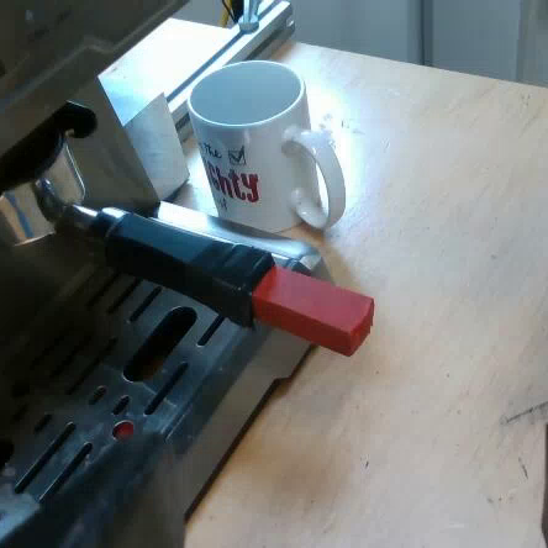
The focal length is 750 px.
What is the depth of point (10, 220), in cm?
31.2
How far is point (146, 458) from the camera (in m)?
0.104
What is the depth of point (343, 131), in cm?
63.1
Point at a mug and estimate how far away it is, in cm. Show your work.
Position in the image: (251, 142)
Edges: (240, 62), (290, 227)
Apparent size = sqrt((290 - 240)**2 + (227 - 62)**2) = 172 px
Actual size ~ 12.1 cm
Depth = focal length * actual size / apparent size = 750 * 12.1 / 172 = 52.8 cm
